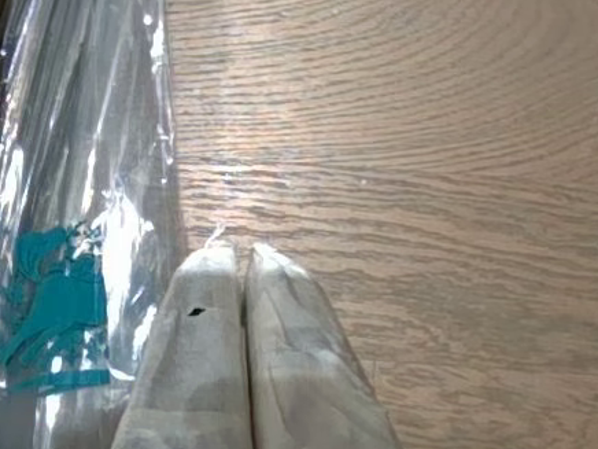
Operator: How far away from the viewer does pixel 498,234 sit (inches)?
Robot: 25.6 in.
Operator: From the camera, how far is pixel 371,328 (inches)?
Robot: Maybe 24.8 in.
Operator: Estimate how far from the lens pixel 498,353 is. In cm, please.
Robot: It's roughly 64.3 cm from the lens.
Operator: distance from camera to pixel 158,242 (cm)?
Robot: The camera is 57.7 cm from pixel 158,242.
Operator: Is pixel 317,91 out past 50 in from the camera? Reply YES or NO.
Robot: NO.
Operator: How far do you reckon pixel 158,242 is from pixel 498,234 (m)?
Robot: The distance is about 0.237 m.
